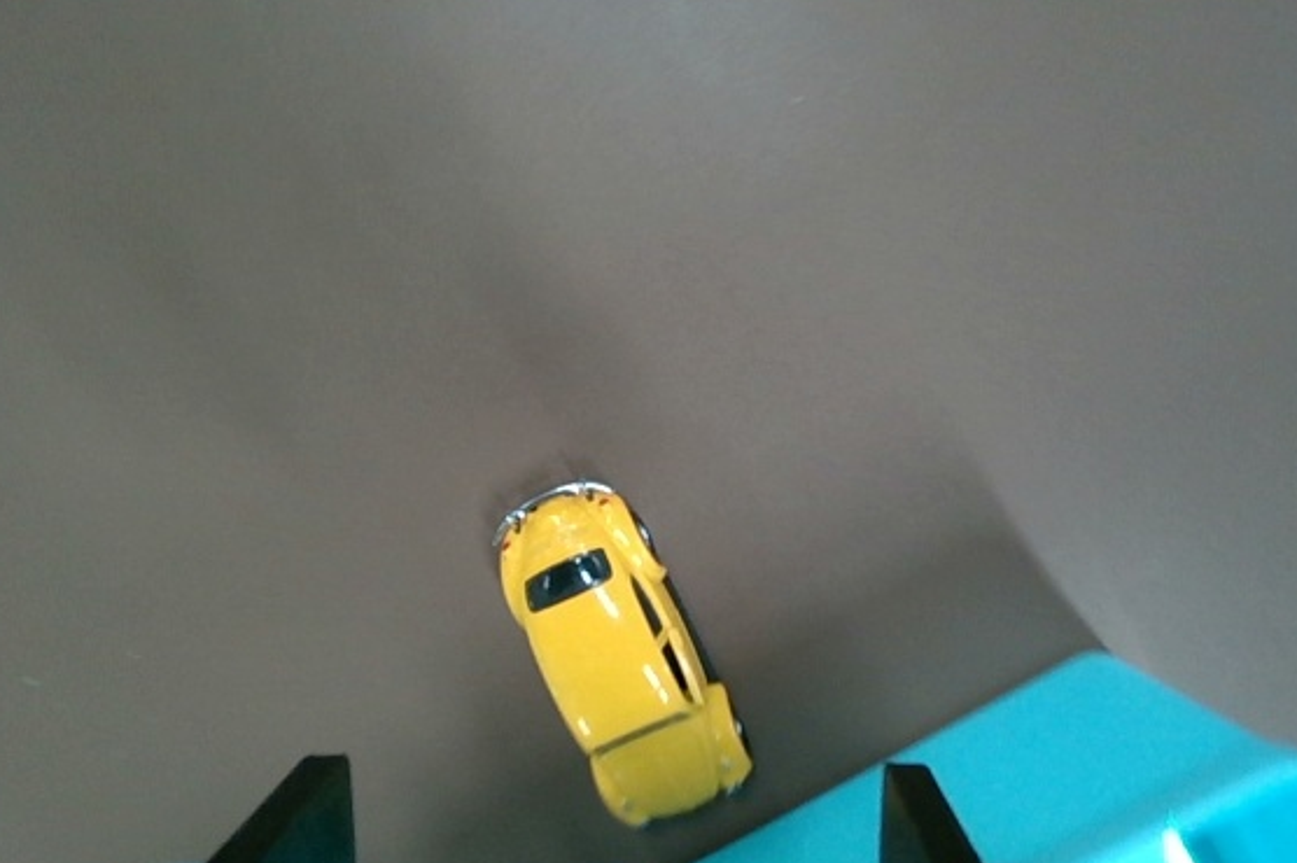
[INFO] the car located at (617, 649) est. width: 4.6cm
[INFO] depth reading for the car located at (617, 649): 26.0cm
